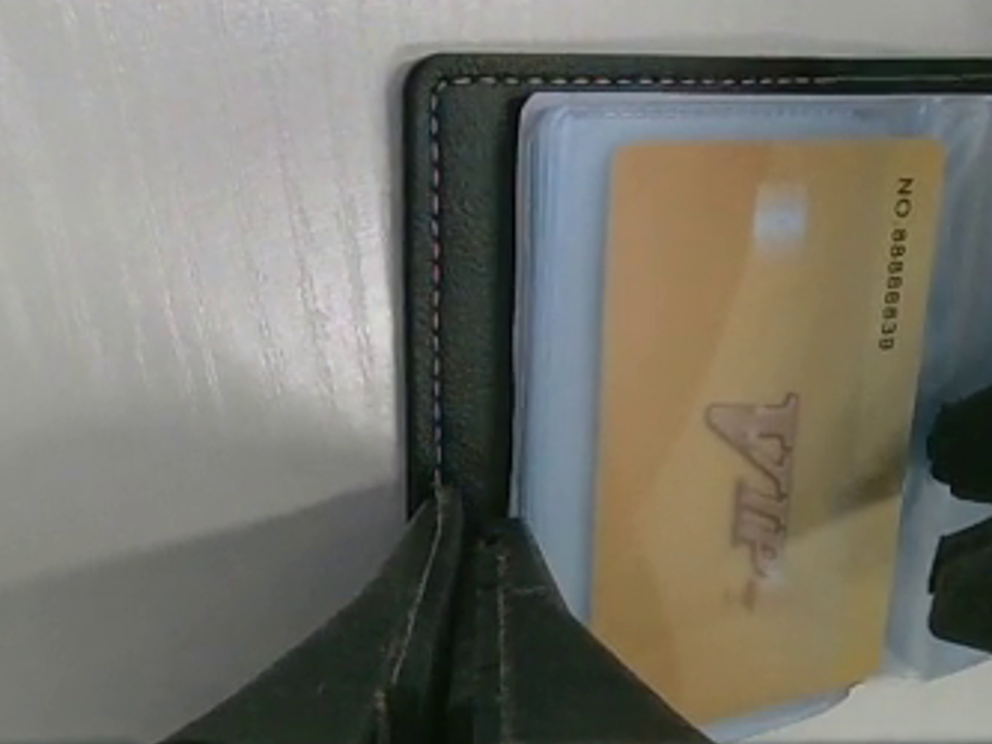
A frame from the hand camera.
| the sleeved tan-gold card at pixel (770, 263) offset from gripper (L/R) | 3.9 cm right |
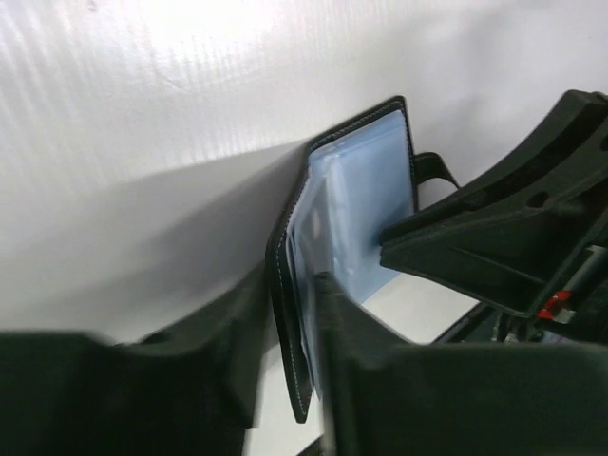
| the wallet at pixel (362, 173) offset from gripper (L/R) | 3.5 cm right |
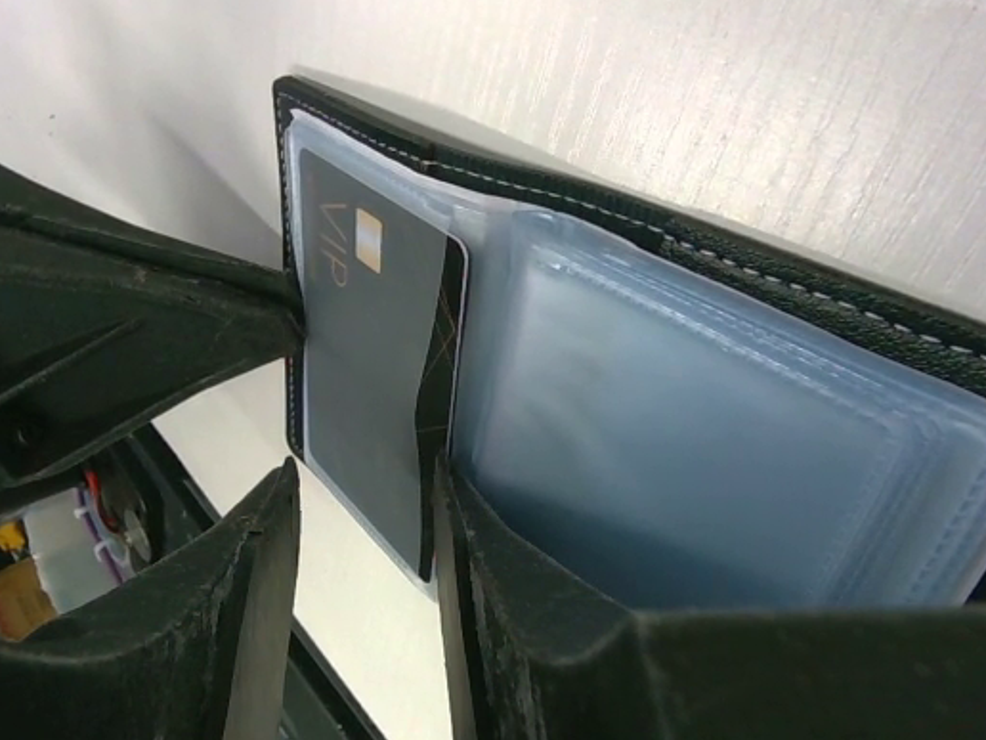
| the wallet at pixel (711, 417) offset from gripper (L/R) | 4.6 cm right |
